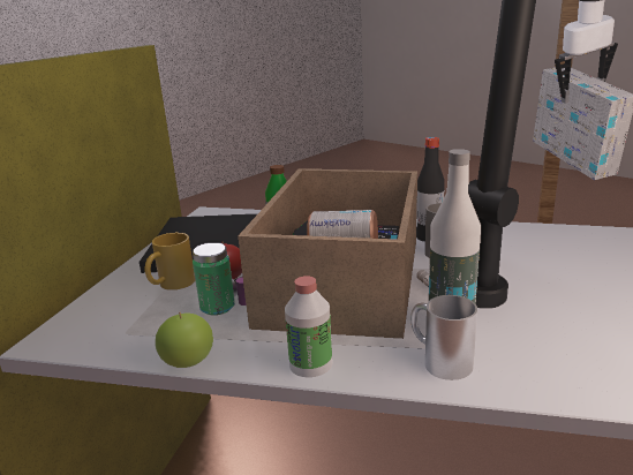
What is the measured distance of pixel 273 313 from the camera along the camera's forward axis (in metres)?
0.910

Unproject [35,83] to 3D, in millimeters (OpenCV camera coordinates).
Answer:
(-500, -275, 1034)

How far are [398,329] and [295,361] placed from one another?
0.588 feet

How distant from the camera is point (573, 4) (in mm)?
2396

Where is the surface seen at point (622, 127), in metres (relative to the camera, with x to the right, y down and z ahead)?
(0.571, -0.206, 0.973)

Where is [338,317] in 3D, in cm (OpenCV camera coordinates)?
(3.7, 13.0, 88.7)

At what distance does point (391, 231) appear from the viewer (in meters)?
1.086

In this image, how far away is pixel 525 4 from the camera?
0.787 meters

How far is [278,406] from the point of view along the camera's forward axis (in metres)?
1.748

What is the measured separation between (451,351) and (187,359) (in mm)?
380

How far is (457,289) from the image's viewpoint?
82.1 centimetres

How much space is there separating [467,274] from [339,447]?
941mm

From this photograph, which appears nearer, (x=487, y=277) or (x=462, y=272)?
(x=462, y=272)

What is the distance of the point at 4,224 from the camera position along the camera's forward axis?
98.6cm

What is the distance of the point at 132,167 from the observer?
1.328 m

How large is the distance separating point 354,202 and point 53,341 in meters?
0.624

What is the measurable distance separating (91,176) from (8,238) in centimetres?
24.2

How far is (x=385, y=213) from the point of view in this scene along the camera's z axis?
119.1cm

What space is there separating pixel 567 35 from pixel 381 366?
26.67 inches
